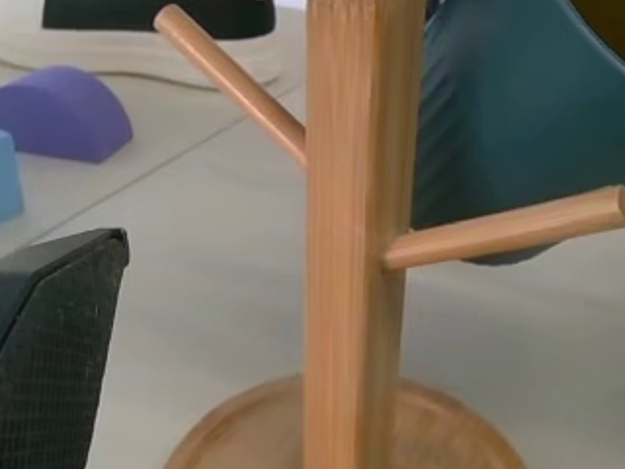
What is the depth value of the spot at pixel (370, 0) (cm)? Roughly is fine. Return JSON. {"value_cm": 16}
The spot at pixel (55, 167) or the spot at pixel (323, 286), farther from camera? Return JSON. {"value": "spot at pixel (55, 167)"}
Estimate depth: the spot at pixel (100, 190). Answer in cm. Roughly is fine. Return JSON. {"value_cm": 47}
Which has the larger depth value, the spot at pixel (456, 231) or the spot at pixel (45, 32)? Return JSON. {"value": "spot at pixel (45, 32)"}
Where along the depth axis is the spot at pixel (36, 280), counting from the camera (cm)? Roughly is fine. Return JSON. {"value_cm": 8}
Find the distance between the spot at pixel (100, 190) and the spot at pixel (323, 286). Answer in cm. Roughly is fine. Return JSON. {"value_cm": 30}
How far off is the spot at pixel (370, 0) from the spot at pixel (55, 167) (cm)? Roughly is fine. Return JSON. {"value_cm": 38}
